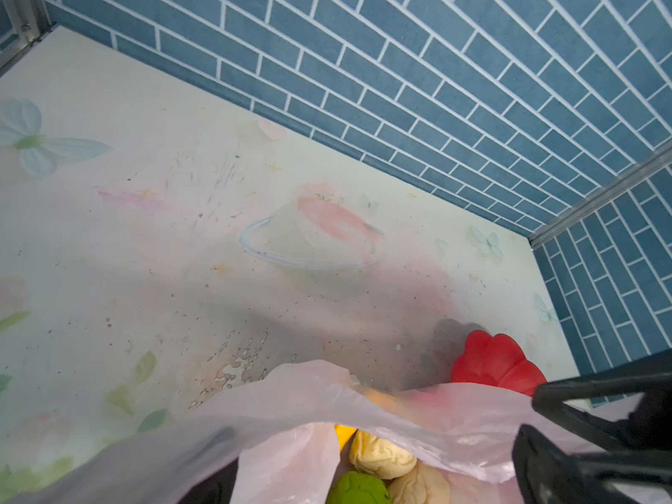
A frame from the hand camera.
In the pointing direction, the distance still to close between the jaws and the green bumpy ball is 0.115 meters.
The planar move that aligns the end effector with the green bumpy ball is 0.017 meters left and 0.237 meters down.
